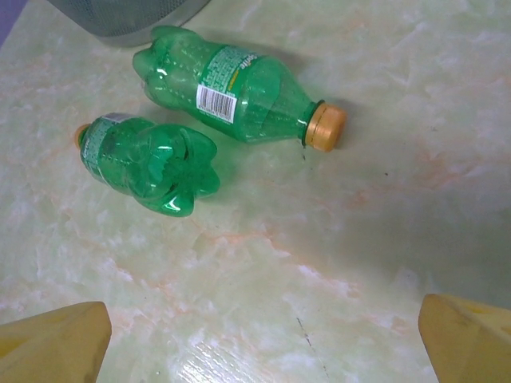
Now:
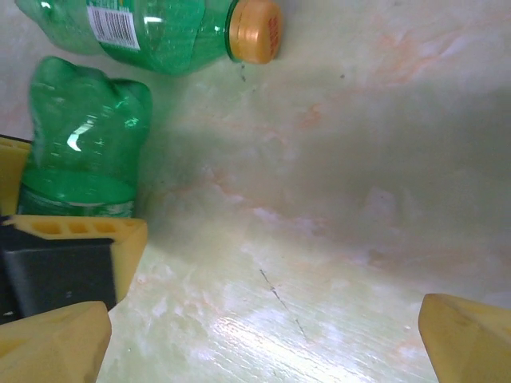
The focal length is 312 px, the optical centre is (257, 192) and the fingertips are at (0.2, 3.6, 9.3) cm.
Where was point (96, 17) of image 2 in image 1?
[203, 93]
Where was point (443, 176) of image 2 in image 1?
[458, 268]
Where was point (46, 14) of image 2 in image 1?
[157, 77]
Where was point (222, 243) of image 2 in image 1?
[265, 289]
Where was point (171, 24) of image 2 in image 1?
[264, 111]
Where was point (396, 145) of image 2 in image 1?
[423, 236]
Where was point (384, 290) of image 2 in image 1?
[403, 352]
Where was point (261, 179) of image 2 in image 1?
[308, 242]
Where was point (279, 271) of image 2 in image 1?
[313, 322]
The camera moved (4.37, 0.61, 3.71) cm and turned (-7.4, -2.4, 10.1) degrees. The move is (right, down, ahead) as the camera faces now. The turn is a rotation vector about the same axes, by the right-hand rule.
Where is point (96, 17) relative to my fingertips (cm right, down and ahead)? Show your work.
Match in image 1: (203, 93)
Lens distortion: small
Without the rotation = (203, 93) rotated by (7.4, 2.4, -10.1) degrees = (193, 58)
Disparity in x = 193 - 96 = 97 px
Pixels from centre = 193 - 257 = -64 px
Depth = (focal length * move right - pixels from centre * move ahead) / disparity = (312 * 4.37 - (-64) * 3.71) / 97 = (1363.44 - (-237.44)) / 97 = 1600.88 / 97 = 16.5 cm
Right of the camera ~ -8.7 cm
Down from the camera ~ -9.4 cm
Offset = (right, down, depth) - fingertips = (-8.7, -9.4, 16.5) - (0.2, 3.6, 9.3) = (-8.9, -13.0, 7.2) cm
Would closing now pinch that exact spot? no
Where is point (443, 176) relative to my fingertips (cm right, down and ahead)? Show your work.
Match in image 1: (458, 268)
Lens distortion: small
Without the rotation = (458, 268) rotated by (7.4, 2.4, -10.1) degrees = (481, 190)
Disparity in x = 481 - 443 = 38 px
Pixels from centre = 481 - 257 = 224 px
Depth = (focal length * move right - pixels from centre * move ahead) / disparity = (312 * 4.37 - 224 * 3.71) / 38 = (1363.44 - 831.04) / 38 = 532.4 / 38 = 14.0 cm
Right of the camera = (x - centre x) * depth / focal length = (443 - 257) * 14.0 / 312 = 8.3 cm
Down from the camera = (y - centre y) * depth / focal length = (176 - 192) * 14.0 / 312 = -0.7 cm
Offset = (right, down, depth) - fingertips = (8.3, -0.7, 14.0) - (0.2, 3.6, 9.3) = (8.1, -4.3, 4.7) cm
Would closing now pinch that exact spot? no
